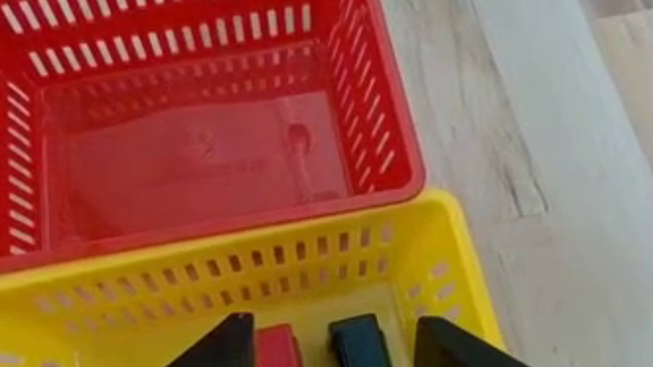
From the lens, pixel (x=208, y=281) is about 21.0 cm away.
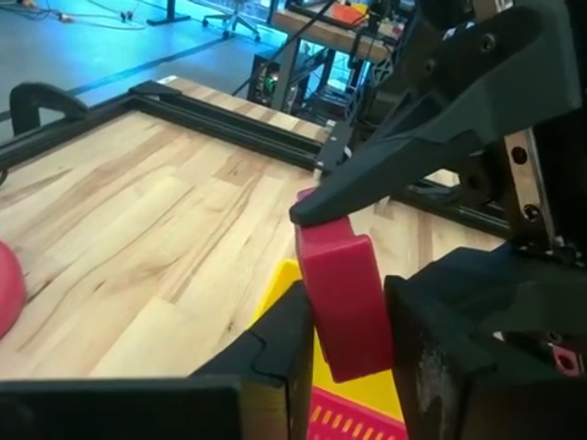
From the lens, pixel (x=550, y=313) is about 11.3 cm away.
